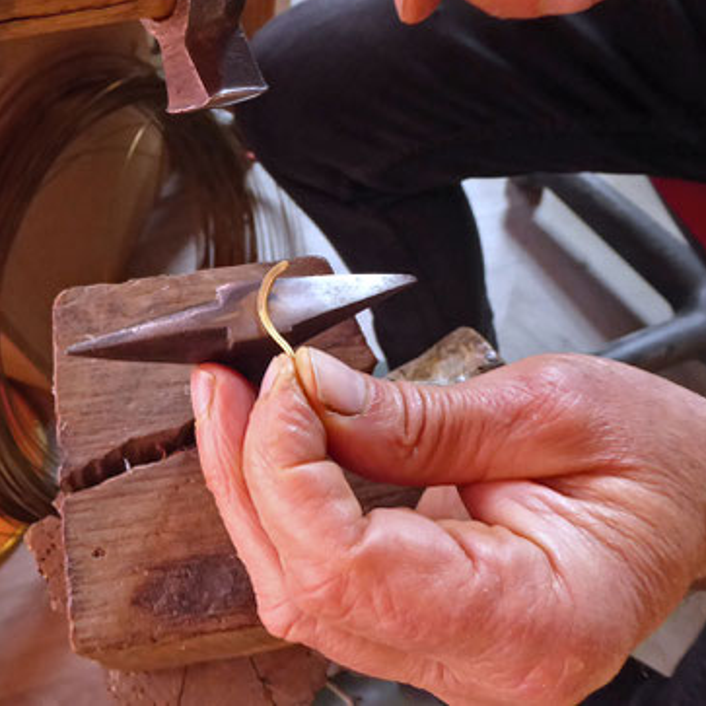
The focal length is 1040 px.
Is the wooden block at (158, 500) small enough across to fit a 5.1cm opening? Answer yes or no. no
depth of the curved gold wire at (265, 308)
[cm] 22
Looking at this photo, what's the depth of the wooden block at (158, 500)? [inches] 9
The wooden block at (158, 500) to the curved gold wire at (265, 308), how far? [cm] 5
